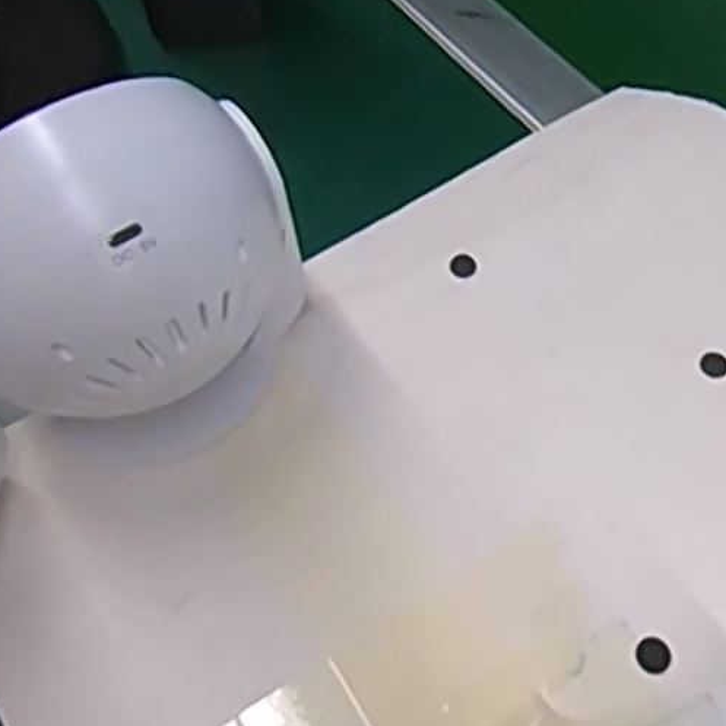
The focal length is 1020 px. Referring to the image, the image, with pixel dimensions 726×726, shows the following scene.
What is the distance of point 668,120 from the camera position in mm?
429

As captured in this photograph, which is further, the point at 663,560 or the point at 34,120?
the point at 663,560

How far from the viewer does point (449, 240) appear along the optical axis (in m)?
0.405

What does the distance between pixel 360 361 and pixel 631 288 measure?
0.354 ft

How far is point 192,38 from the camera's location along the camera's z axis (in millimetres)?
477

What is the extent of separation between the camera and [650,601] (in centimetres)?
32.1

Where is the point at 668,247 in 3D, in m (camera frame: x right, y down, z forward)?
(0.122, -0.046, 0.393)

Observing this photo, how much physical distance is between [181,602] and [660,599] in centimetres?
14.9

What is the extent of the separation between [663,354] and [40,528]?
0.728ft

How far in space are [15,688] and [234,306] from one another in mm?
129

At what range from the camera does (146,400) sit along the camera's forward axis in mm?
323

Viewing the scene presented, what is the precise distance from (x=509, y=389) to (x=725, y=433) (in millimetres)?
77

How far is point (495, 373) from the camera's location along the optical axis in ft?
1.226

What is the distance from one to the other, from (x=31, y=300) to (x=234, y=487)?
4.03 inches

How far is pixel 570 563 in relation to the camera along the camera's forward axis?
330 millimetres

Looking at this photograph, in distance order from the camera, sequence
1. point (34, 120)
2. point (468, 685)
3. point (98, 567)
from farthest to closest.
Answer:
1. point (98, 567)
2. point (468, 685)
3. point (34, 120)

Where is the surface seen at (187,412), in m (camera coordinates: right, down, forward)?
(-0.060, 0.016, 0.373)

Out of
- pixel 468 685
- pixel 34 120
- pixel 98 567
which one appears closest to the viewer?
pixel 34 120

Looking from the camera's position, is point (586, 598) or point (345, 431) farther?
point (345, 431)

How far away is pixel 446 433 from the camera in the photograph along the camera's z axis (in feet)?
1.187

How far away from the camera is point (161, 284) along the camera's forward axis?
0.286 m

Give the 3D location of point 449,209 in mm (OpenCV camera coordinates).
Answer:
(36, -64, 414)
